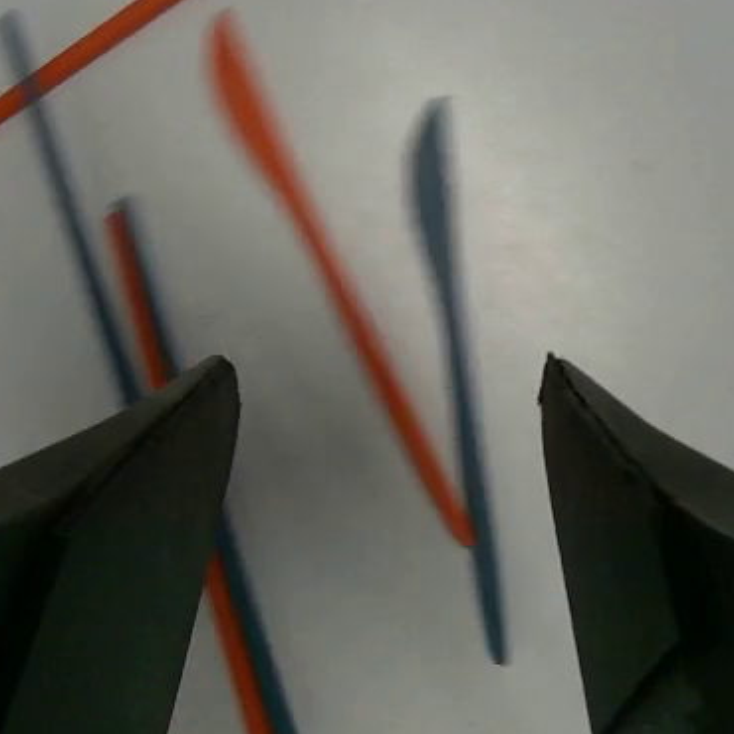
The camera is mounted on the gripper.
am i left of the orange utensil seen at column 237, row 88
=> No
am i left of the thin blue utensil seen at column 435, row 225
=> Yes
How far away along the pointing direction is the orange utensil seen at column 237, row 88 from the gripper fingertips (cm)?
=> Still 11.9 cm.
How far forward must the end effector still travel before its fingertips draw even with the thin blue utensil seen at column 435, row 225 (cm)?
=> Around 9.2 cm to go.
